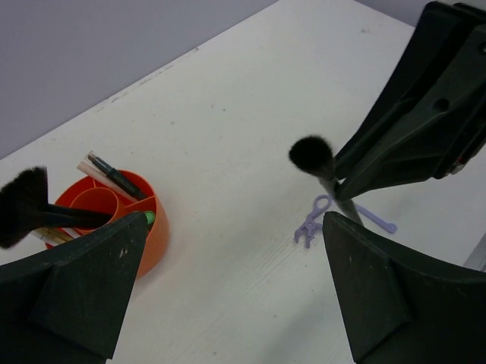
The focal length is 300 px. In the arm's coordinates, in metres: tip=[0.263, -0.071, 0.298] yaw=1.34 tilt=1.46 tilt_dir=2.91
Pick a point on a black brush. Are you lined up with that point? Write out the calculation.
Black brush: pixel (26, 210)
Going straight down, the gripper lands at: (248, 318)
Error right in the image ≈ -0.220 m
Error up in the image ≈ 0.074 m
Image right, in the arm's axes = (cos(yaw), sin(yaw)) = (cos(1.34), sin(1.34)) = (0.229, 0.973)
Image up, in the arm's axes = (-sin(yaw), cos(yaw)) = (-0.973, 0.229)
Move = error right × image right + error up × image up = -0.220 × (0.229, 0.973) + 0.074 × (-0.973, 0.229) = (-0.122, -0.197) m
Goal = tip + move = (0.263, -0.071) + (-0.122, -0.197) = (0.141, -0.268) m
Length of the move = √((-0.122)² + (-0.197)²) = 0.232 m
Lined up (within 0.02 m)? 0.232 ≥ 0.02, so no
